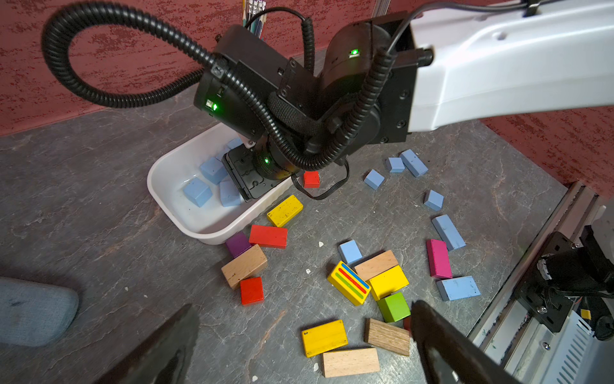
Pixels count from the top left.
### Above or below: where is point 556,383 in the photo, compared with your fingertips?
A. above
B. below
B. below

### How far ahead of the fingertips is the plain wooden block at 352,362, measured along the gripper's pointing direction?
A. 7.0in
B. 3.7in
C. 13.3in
B. 3.7in

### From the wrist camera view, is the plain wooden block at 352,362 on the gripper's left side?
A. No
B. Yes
A. No

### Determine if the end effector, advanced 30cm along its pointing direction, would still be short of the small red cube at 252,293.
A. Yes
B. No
B. No

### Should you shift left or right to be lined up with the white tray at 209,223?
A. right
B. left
B. left

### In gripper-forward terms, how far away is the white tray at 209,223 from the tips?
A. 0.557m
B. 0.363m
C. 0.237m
C. 0.237m

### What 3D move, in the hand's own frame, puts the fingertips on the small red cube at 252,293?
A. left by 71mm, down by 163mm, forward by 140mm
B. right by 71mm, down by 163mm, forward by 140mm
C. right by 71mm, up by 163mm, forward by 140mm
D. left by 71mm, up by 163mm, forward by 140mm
A. left by 71mm, down by 163mm, forward by 140mm

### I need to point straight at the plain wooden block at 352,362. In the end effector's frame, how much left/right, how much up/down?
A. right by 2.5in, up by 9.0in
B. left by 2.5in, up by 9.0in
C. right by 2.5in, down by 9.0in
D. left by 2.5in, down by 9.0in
C. right by 2.5in, down by 9.0in

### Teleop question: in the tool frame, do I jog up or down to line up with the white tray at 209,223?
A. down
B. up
A. down

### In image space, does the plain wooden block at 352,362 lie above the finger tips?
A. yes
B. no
B. no

